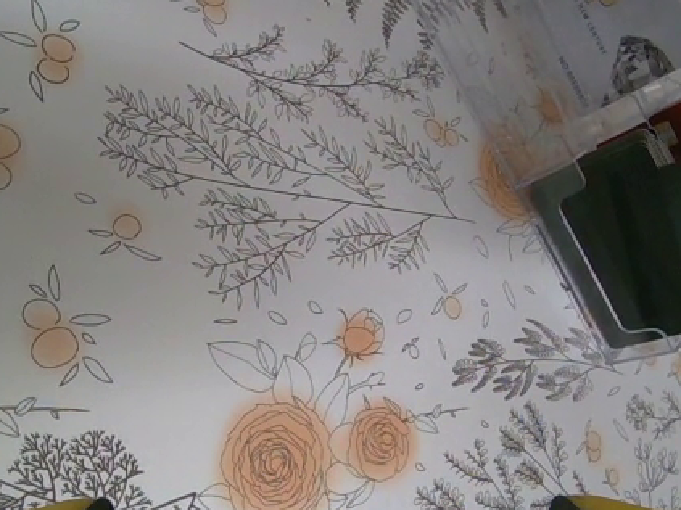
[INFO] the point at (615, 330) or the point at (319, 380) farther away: the point at (615, 330)
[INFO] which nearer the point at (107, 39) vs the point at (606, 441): the point at (107, 39)
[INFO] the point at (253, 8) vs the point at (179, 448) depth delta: 5.4 centimeters
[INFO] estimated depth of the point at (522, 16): 29.3 centimeters
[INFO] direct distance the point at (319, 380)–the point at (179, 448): 5.4 centimeters
